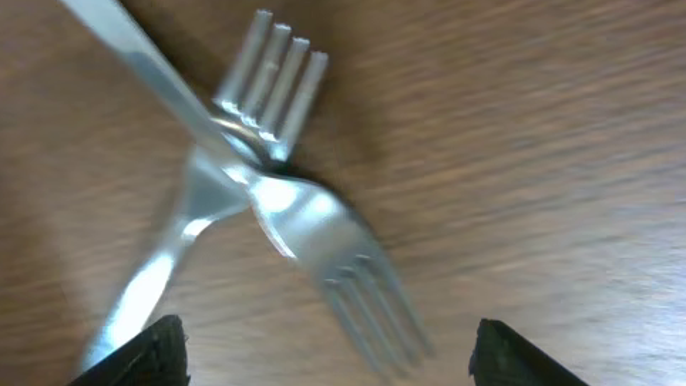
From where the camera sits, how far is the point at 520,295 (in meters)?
0.139

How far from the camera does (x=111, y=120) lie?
0.483 ft

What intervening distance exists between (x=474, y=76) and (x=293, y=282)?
84 mm

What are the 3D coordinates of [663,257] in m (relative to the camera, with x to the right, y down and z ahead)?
(0.087, 0.017, 0.128)

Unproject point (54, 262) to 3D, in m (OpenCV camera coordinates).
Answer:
(-0.108, 0.026, 0.170)

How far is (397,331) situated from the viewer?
150 mm

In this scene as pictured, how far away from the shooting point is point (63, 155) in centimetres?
15.5

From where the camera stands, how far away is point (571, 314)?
0.138 metres

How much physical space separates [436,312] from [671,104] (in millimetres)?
85

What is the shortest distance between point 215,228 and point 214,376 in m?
0.059

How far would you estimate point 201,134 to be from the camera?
5.62 inches

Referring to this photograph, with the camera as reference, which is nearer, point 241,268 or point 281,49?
point 281,49

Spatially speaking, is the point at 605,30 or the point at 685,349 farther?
the point at 685,349

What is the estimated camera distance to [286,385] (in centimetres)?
16.5

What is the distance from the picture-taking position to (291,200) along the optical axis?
14.3cm

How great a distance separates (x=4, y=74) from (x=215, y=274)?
9.8 cm

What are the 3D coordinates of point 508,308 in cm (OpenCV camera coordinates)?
(4.9, 3.4, 14.1)

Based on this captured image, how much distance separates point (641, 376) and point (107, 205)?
0.177 metres

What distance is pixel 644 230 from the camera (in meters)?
0.127

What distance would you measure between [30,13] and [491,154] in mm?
150

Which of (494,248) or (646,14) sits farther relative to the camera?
(494,248)
